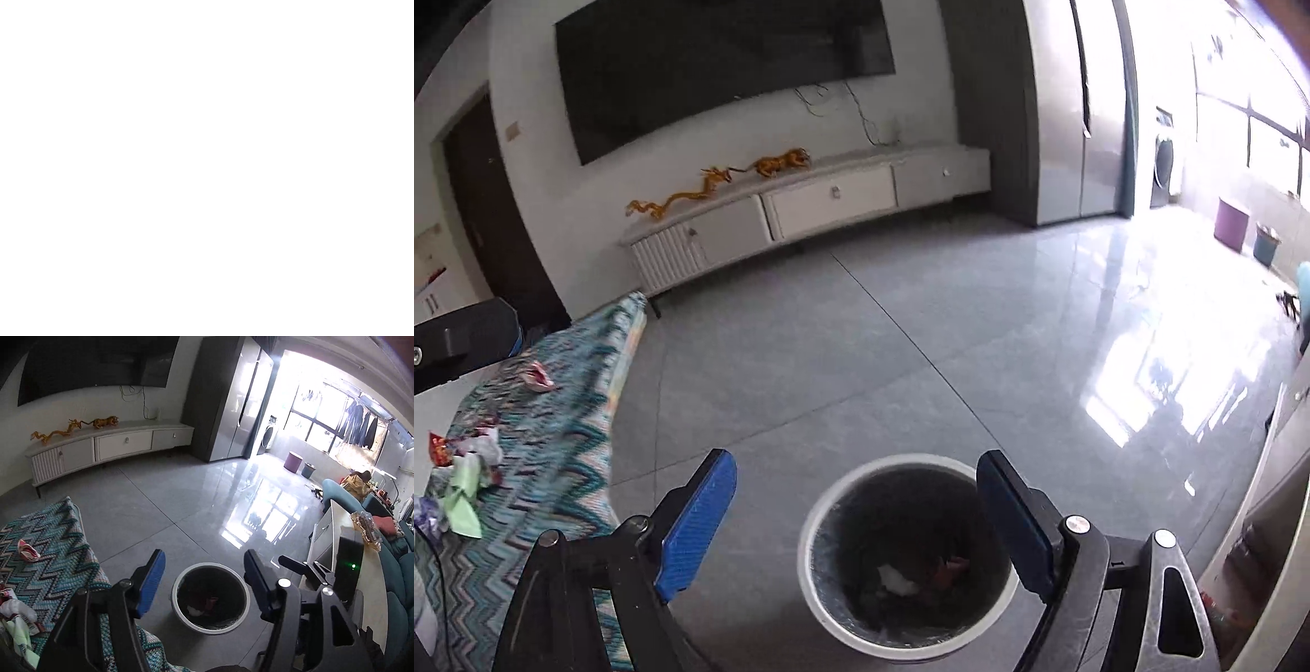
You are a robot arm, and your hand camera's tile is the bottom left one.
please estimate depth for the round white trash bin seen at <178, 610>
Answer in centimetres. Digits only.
37.3
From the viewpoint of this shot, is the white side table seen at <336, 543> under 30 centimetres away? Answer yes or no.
No
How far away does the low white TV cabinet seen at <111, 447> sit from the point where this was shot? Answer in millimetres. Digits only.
1150
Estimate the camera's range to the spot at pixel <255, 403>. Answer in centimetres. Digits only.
177.8
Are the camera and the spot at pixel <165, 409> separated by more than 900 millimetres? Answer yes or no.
Yes
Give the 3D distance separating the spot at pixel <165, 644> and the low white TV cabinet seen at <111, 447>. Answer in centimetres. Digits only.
145.7
